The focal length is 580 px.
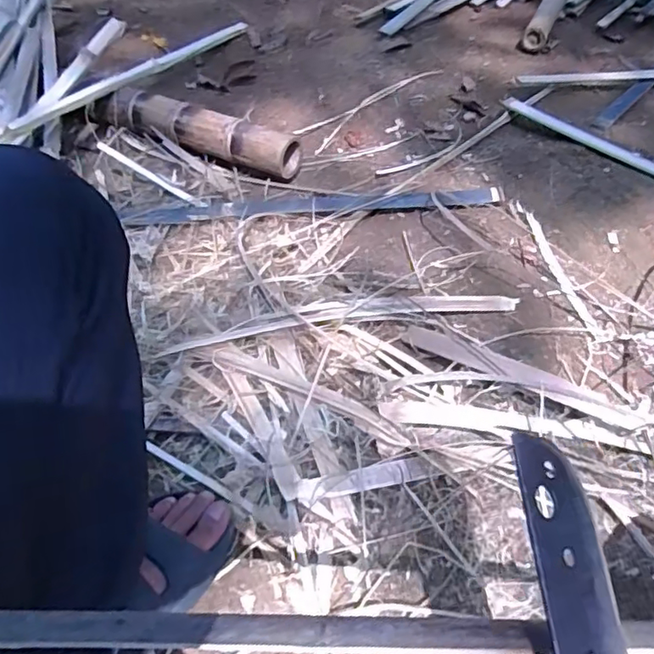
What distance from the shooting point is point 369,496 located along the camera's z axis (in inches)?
26.16

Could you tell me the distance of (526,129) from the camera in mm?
1149

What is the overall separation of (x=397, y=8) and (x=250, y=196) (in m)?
0.92

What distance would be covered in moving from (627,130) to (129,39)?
1.22m

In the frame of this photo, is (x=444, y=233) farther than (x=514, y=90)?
No

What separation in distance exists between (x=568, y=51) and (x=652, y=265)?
838 mm

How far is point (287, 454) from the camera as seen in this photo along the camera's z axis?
689 mm

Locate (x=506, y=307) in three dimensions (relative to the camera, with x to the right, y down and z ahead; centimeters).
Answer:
(26.2, -2.8, 81.3)

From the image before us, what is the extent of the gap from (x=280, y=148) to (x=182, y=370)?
0.44 metres

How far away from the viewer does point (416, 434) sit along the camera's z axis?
67.3 centimetres

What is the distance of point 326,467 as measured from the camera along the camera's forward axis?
68.1cm

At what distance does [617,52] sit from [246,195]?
3.630ft

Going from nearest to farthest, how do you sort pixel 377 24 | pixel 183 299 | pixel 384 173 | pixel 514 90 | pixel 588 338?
1. pixel 588 338
2. pixel 183 299
3. pixel 384 173
4. pixel 514 90
5. pixel 377 24

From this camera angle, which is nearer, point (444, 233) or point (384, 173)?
point (444, 233)

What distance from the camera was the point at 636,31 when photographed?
1.48 m

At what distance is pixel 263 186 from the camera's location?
1069mm

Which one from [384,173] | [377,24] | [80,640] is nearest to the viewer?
[80,640]

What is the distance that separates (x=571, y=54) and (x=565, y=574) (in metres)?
1.43

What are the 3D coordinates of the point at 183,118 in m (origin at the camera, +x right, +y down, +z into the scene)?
(-0.261, -0.385, 1.070)

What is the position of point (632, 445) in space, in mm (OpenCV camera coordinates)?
(347, 135, 631)

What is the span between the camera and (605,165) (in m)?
1.02

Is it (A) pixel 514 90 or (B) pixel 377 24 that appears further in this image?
(B) pixel 377 24

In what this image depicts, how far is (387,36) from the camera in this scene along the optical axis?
4.716 ft
